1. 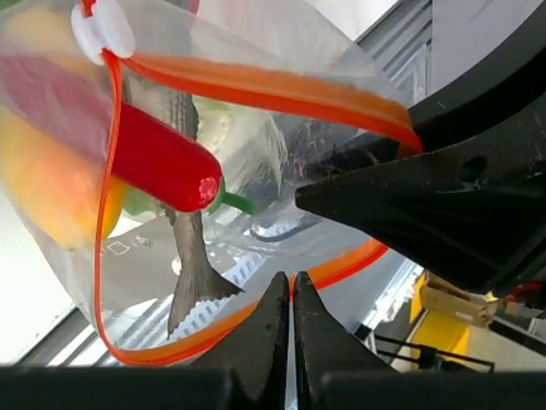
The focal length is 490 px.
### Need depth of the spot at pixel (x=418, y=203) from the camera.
0.160 m

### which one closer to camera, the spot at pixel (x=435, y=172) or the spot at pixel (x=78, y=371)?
the spot at pixel (x=78, y=371)

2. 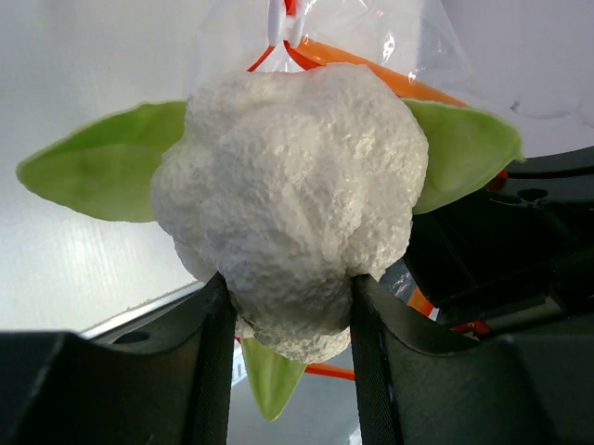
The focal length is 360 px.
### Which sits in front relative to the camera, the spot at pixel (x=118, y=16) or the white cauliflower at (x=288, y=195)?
the white cauliflower at (x=288, y=195)

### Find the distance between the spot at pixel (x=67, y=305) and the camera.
0.261 m

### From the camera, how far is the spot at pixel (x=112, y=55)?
0.246 m

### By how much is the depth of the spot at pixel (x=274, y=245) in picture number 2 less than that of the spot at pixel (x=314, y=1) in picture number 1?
0.399 m

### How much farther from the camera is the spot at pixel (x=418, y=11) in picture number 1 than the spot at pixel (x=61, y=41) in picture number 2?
0.454 m

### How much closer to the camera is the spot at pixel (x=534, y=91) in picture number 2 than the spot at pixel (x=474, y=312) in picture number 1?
3.671 m

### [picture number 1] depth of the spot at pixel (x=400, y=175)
0.161 m

